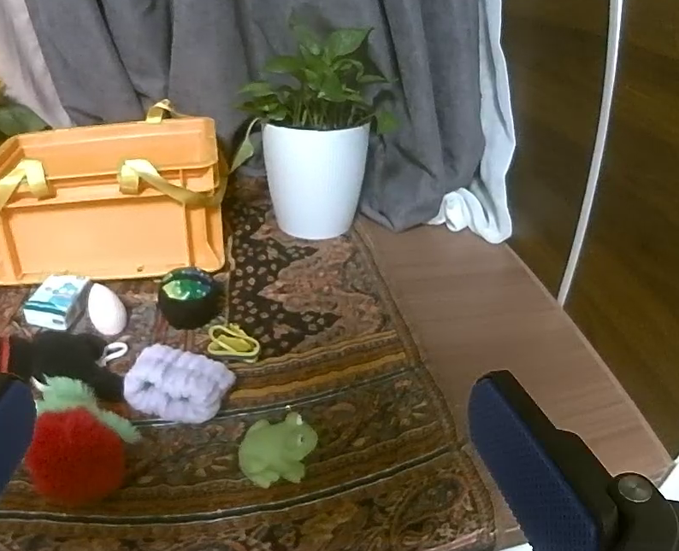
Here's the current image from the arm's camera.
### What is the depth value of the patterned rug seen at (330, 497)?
The depth of the patterned rug seen at (330, 497) is 36.7 cm.

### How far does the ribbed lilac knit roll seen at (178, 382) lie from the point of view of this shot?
The estimated depth of the ribbed lilac knit roll seen at (178, 382) from the camera is 39.9 cm.

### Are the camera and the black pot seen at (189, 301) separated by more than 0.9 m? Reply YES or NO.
NO.

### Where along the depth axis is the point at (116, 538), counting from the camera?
In this image, the depth of the point at (116, 538) is roughly 31.6 cm.

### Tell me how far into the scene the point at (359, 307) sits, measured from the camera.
The distance from the camera to the point at (359, 307) is 57.5 cm.

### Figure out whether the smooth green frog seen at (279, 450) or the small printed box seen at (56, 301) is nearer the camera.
Comparing the small printed box seen at (56, 301) and the smooth green frog seen at (279, 450), the smaller distance from the camera belongs to the smooth green frog.

